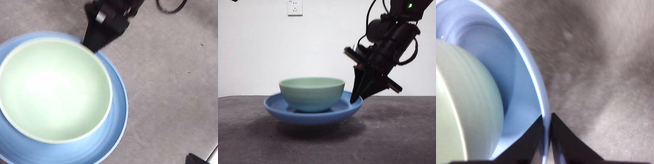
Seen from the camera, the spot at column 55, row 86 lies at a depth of 0.35 m.
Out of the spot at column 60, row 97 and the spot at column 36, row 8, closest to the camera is the spot at column 60, row 97.
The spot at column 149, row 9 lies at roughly 0.56 m from the camera.
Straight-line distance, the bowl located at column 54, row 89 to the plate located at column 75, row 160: 0.10 m.
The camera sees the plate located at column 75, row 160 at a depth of 0.31 m.
